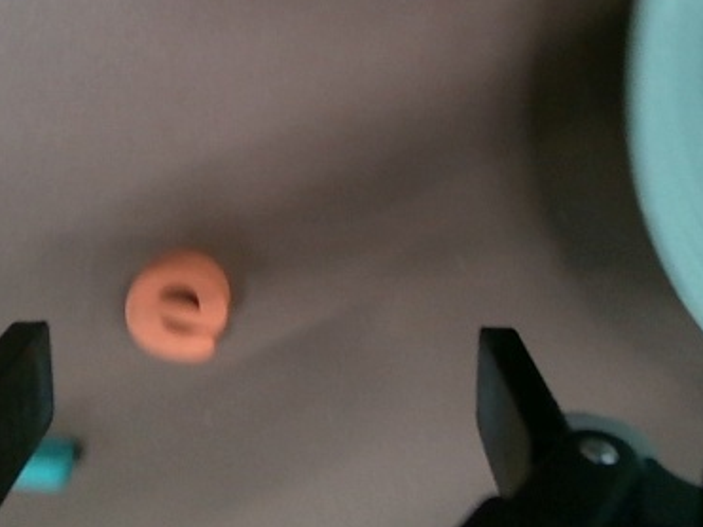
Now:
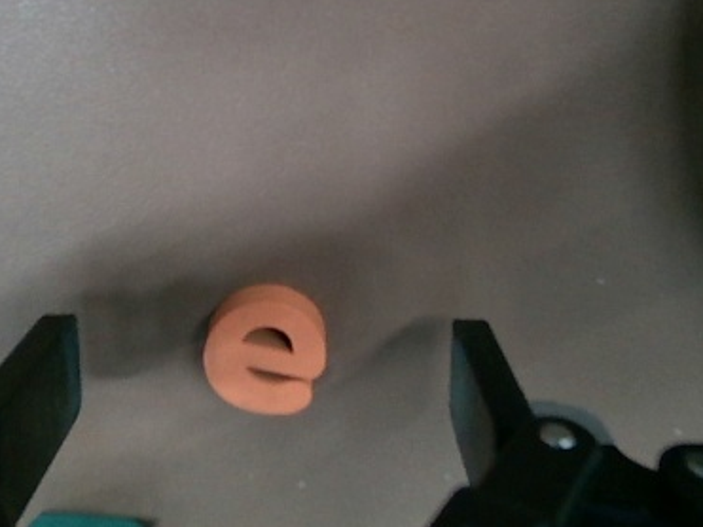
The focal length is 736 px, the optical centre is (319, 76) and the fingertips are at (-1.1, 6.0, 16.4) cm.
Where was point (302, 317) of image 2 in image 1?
[210, 282]
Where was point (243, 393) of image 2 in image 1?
[157, 343]
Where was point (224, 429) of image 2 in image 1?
[141, 371]
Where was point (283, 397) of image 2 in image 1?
[190, 348]
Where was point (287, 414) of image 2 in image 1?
[193, 362]
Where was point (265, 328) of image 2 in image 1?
[178, 290]
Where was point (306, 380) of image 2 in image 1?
[209, 335]
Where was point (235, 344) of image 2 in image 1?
[153, 302]
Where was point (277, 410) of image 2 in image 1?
[185, 359]
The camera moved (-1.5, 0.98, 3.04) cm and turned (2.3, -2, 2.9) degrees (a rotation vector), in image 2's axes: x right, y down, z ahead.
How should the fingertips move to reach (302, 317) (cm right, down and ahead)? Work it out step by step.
In image 1: (210, 282)
Lens distortion: small
With the camera's turn undone = (210, 282) rotated by (-2.3, 2, -2.9) degrees = (246, 318)
Disparity in x = 246 - 302 = -56 px
Pixels from centre = 246 - 319 = -73 px
Depth = (focal length * move right - pixels from centre * move ahead) / disparity = (736 * (-1.5) - (-73) * 3.04) / (-56) = (-1104 - (-221.92)) / (-56) = -882.08 / (-56) = 15.8 cm
Right of the camera = (x - centre x) * depth / focal length = (302 - 319) * 15.8 / 736 = -0.4 cm
Down from the camera = (y - centre y) * depth / focal length = (317 - 76) * 15.8 / 736 = 5.2 cm
From the fingertips = (right, down, depth) - fingertips = (-0.4, 5.2, 15.8) - (-1.1, 6.0, 16.4) = (0.7, -0.8, -0.6) cm
Between the fingers? yes
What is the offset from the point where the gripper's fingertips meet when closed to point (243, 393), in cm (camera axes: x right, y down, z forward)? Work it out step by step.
In image 1: (157, 343)
Lens distortion: small
With the camera's turn undone = (157, 343) rotated by (-2.3, 2, -2.9) degrees = (196, 382)
Disparity in x = 196 - 243 = -47 px
Pixels from centre = 196 - 319 = -123 px
Depth = (focal length * move right - pixels from centre * move ahead) / disparity = (736 * (-1.5) - (-123) * 3.04) / (-47) = (-1104 - (-373.92)) / (-47) = -730.08 / (-47) = 15.5 cm
Right of the camera = (x - centre x) * depth / focal length = (243 - 319) * 15.5 / 736 = -1.6 cm
Down from the camera = (y - centre y) * depth / focal length = (393 - 76) * 15.5 / 736 = 6.7 cm
From the fingertips = (right, down, depth) - fingertips = (-1.6, 6.7, 15.5) - (-1.1, 6.0, 16.4) = (-0.5, 0.7, -0.9) cm
Between the fingers? yes
